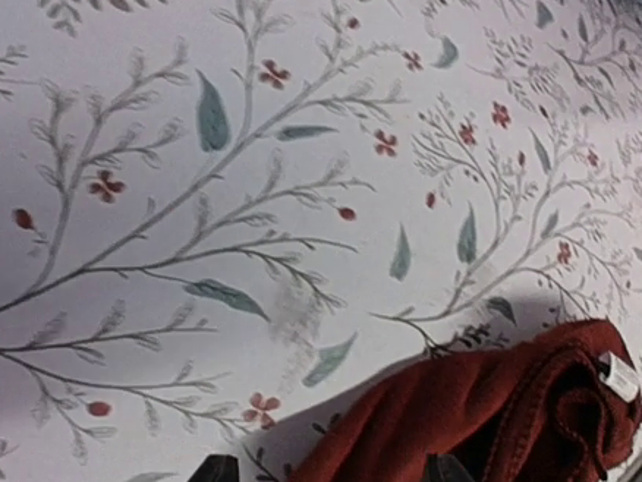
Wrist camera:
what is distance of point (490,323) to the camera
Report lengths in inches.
It's roughly 9.9 in from the lens.
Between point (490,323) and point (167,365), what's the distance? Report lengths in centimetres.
Best guess: 16.4 cm.
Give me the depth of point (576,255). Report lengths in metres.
Roughly 0.297 m.
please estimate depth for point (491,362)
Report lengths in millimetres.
Roughly 223 mm from the viewpoint.
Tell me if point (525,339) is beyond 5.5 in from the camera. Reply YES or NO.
YES
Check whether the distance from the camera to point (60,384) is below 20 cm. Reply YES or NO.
YES
